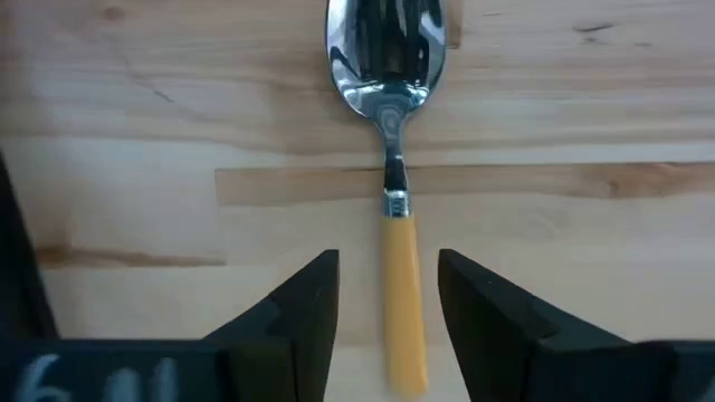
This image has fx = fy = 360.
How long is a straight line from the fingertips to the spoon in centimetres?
Around 8.3 cm
